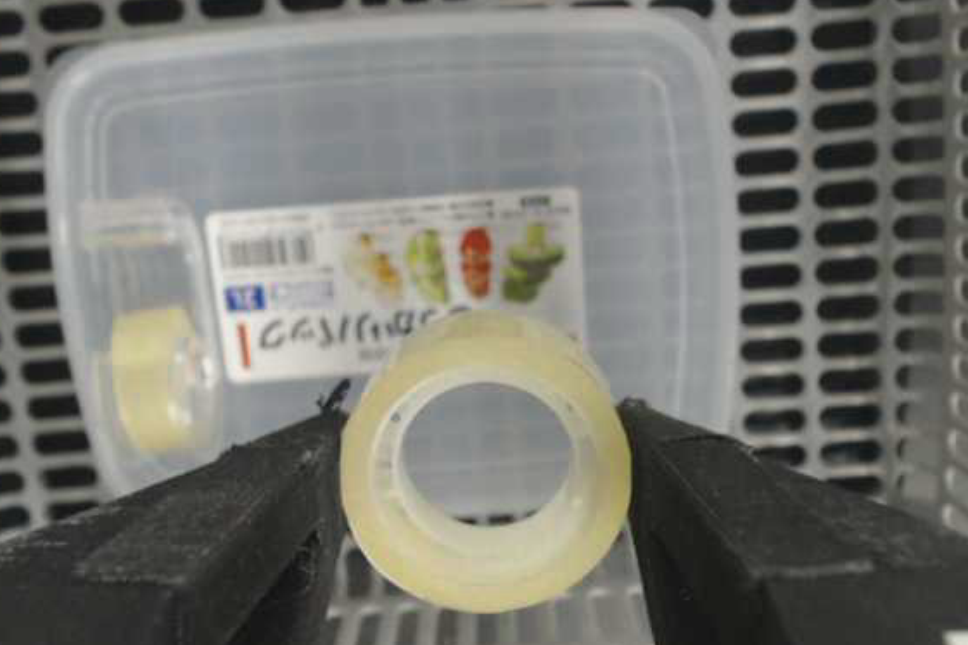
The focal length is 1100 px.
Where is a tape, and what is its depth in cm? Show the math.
Location: (464, 566)
Opposite edges: (344, 509), (617, 418)
Size in pixels = √((617 - 344)² + (509 - 418)²) = 288 px
Real size ≈ 4.1 cm
Depth = focal length × real size / size in pixels = 1100 × 4.1 / 288 = 15.7 cm
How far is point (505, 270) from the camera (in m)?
0.341
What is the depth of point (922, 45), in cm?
39.1
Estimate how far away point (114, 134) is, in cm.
33.2
